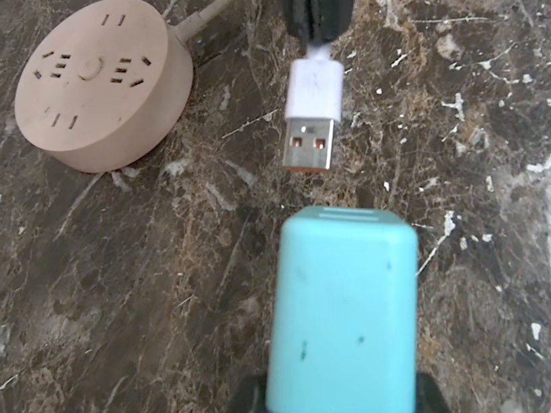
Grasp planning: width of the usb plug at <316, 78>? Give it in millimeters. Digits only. 14
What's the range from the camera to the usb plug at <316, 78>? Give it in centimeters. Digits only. 11.5
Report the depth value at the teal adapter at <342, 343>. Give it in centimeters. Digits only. 7.8
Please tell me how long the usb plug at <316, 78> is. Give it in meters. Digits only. 0.032
